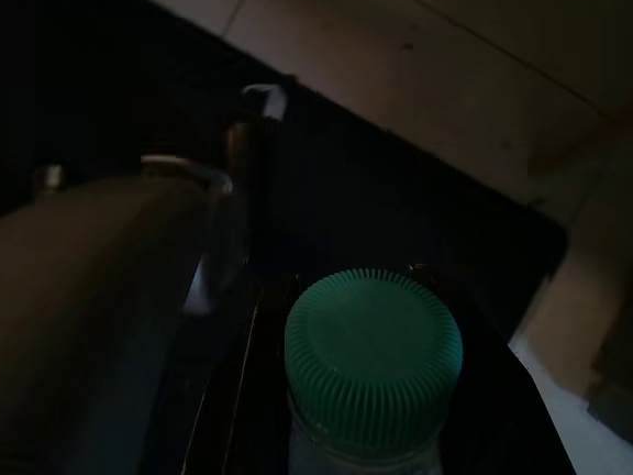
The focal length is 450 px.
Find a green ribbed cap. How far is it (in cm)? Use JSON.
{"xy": [374, 348], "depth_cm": 6.5}
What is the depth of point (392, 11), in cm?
61.2
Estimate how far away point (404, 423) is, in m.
0.060
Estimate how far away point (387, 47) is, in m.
0.614
